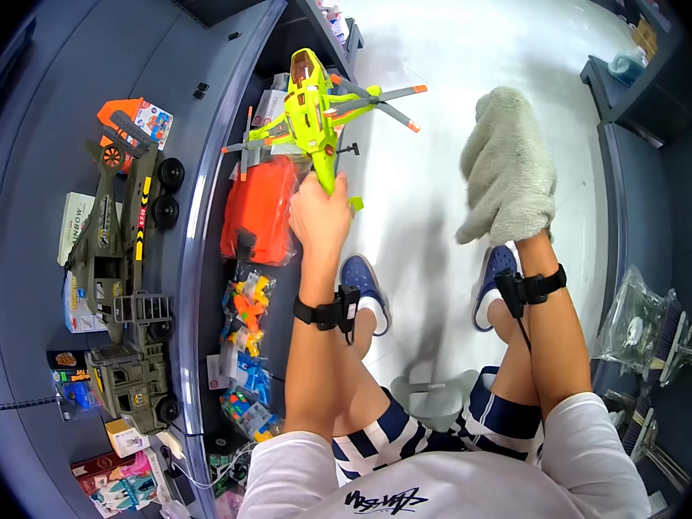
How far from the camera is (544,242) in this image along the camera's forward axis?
0.825 feet

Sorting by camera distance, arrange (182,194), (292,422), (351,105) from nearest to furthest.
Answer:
(351,105), (292,422), (182,194)

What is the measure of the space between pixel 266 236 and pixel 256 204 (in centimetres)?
12.4

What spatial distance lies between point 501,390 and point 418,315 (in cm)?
54.2

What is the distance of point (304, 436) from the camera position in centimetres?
28.7

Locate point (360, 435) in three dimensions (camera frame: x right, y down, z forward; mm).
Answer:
(24, 308, 392)

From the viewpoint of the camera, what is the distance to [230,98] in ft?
1.51

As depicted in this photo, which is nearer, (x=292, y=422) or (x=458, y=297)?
(x=292, y=422)

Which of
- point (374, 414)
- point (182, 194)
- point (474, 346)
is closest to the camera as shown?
point (374, 414)

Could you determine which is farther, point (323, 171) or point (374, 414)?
point (374, 414)

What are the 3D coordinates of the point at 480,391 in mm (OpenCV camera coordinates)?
(277, 269, 445)

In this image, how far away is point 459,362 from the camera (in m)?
0.86

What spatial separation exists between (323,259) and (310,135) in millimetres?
174

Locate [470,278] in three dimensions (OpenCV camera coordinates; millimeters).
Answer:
(438, 67, 864)

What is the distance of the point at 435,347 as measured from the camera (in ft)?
2.92

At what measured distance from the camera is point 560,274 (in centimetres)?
24.1

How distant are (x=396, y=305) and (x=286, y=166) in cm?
62.4

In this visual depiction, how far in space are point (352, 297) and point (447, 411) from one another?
779 mm

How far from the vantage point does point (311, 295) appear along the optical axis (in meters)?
0.35

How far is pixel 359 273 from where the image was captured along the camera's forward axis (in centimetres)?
93.3

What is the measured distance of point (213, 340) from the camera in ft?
2.90

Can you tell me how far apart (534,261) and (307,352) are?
31.6 cm

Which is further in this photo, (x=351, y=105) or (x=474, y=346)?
(x=474, y=346)
